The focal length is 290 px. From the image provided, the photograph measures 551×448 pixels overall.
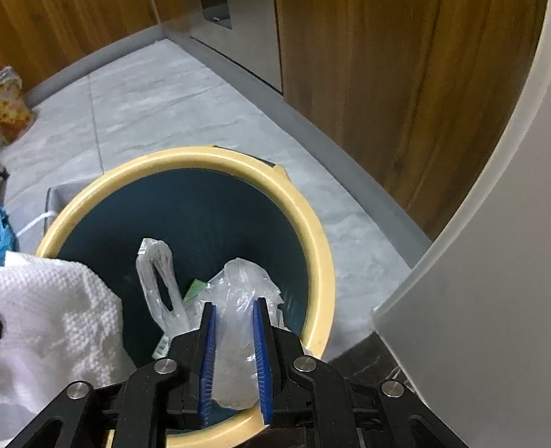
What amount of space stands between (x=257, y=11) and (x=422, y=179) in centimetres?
43.3

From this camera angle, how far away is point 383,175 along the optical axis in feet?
1.379

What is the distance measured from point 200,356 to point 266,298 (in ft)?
0.155

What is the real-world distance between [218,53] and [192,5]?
0.652ft

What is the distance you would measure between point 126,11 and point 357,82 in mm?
1290

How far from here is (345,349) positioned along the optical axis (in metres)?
0.399

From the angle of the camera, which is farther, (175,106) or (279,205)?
(175,106)

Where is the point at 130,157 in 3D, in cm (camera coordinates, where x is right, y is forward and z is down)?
(-36.7, 66.0, -17.8)

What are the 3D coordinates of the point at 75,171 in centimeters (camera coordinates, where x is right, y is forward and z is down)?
(-55.0, 65.3, -15.6)

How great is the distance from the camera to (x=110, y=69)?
1.055 metres

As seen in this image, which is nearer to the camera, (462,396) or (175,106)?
(462,396)

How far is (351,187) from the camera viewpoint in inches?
21.19

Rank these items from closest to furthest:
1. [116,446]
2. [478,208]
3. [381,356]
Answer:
[116,446], [478,208], [381,356]

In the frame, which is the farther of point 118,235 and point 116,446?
point 118,235

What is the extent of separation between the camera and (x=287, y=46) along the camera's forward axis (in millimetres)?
450

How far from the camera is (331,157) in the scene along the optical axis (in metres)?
0.546

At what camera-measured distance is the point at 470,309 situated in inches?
8.37

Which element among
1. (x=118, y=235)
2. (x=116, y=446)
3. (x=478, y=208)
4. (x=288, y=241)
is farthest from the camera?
(x=118, y=235)

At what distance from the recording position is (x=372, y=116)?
374mm

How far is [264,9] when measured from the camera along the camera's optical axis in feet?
1.414

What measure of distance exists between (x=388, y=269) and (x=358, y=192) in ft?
0.492

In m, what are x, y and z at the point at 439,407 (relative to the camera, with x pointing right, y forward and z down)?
(0.246, 0.299, 0.251)
